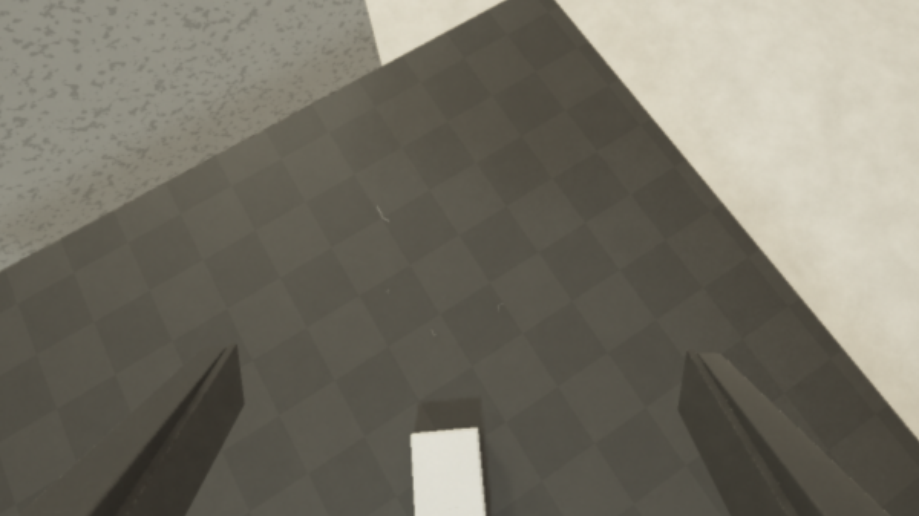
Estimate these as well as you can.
Prompt: Give me the side offset to the spot at pixel (127, 340), measured from the fingertips.
(1) right: 13 cm
(2) left: 13 cm
Response: (2) left: 13 cm

Prompt: To line the hand up with the block seen at (449, 496), how far left or right, and how far up or down?
(1) left: 0 cm, up: 9 cm
(2) left: 0 cm, down: 9 cm
Response: (2) left: 0 cm, down: 9 cm

Prompt: Should the end effector go left or right so it's aligned with the spot at pixel (342, 155)?
(1) right
(2) left
Response: (2) left

